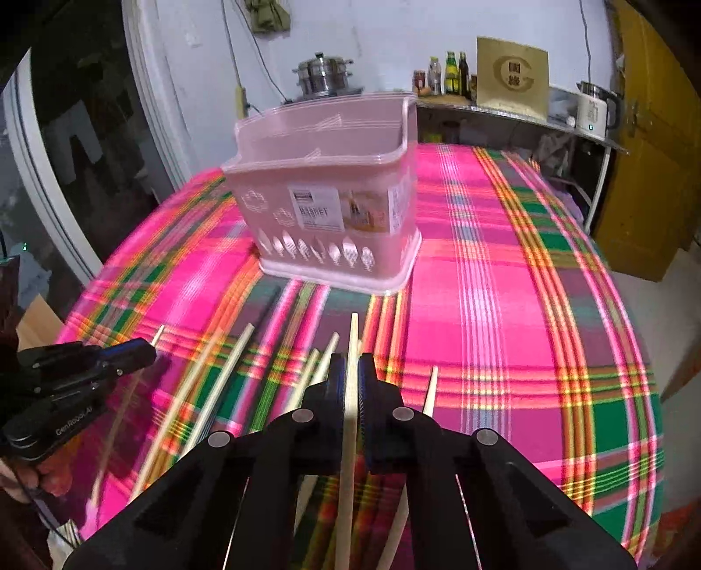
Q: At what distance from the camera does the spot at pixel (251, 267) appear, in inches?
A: About 10.3 inches
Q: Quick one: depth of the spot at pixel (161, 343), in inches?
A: About 8.3 inches
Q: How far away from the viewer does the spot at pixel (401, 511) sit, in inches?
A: About 4.2 inches
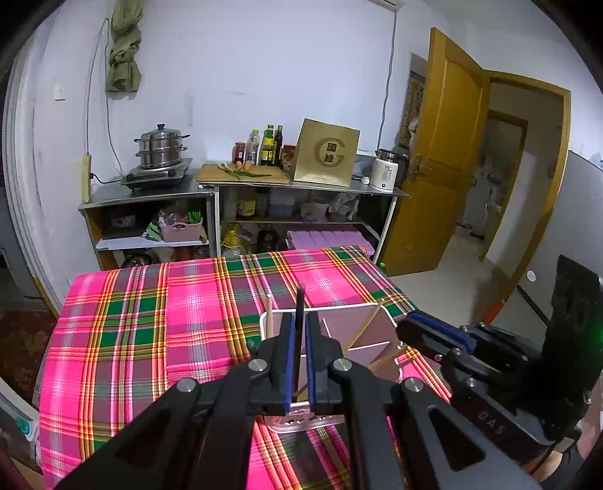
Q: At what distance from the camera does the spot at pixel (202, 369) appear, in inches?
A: About 11.6 inches
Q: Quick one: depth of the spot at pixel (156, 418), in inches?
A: About 1.9 inches
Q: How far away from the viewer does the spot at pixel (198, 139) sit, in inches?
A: About 46.3 inches
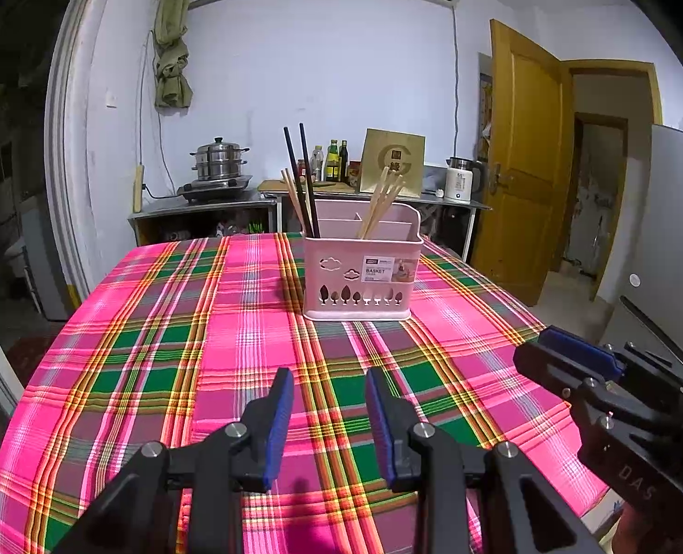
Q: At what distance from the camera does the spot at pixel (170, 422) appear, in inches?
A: About 7.6 inches
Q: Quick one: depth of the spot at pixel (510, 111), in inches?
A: About 48.1 inches
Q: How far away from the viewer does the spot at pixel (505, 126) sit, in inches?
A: About 49.6 inches
